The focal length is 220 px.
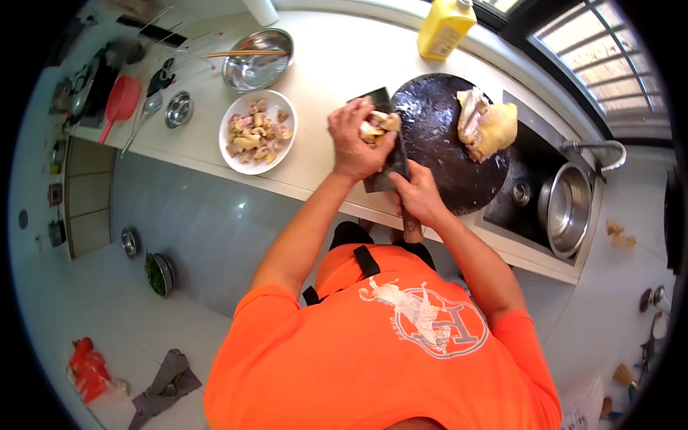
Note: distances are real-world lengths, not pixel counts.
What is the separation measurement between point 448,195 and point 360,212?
0.224 metres

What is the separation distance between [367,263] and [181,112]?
0.804m

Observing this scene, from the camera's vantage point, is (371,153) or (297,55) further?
(297,55)

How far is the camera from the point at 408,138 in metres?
0.472

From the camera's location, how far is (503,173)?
46.9 centimetres

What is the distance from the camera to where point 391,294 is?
295 mm

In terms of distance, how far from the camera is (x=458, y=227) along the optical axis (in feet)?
1.137

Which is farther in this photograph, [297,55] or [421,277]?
[297,55]

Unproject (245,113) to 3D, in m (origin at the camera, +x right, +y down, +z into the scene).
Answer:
(-0.274, -0.284, 0.502)

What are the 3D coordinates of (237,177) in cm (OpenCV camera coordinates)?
(-30.0, -11.5, 54.6)

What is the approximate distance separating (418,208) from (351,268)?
0.188 metres

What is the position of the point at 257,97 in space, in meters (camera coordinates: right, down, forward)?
(-0.238, -0.324, 0.488)

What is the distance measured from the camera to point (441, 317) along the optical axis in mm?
284

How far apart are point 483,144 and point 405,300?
1.288 feet

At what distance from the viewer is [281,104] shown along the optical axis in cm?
50.0

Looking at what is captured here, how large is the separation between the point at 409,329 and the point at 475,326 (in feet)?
0.330

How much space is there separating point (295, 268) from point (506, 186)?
0.831 metres

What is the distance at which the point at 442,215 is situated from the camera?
351 millimetres

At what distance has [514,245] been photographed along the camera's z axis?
546 mm

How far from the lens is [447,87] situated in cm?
43.6

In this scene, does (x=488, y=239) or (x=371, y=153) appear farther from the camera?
(x=488, y=239)
